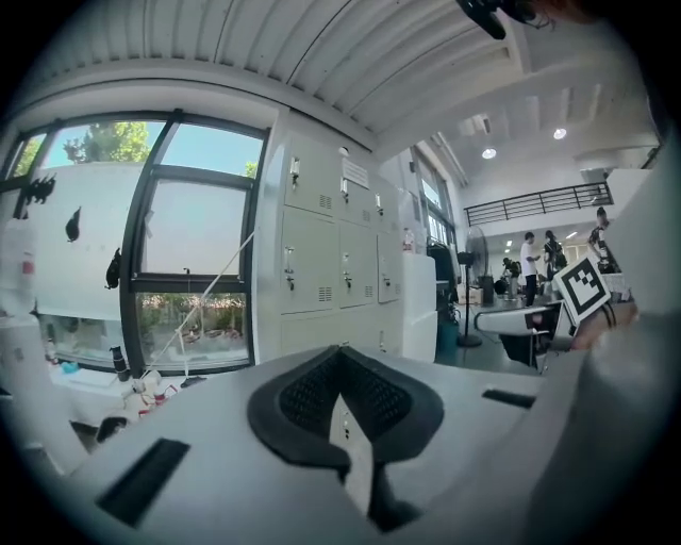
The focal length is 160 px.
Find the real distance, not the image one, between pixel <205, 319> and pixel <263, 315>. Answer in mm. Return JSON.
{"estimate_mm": 679}
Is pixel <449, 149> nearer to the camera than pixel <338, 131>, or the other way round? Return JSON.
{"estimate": "pixel <338, 131>"}
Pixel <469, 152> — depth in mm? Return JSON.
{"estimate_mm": 3529}
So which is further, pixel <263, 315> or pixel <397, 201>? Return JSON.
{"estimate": "pixel <397, 201>"}
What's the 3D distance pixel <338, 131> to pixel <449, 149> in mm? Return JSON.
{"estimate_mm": 4336}
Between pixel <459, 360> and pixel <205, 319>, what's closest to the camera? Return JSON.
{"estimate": "pixel <205, 319>"}
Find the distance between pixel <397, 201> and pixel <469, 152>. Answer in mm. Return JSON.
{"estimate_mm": 5309}
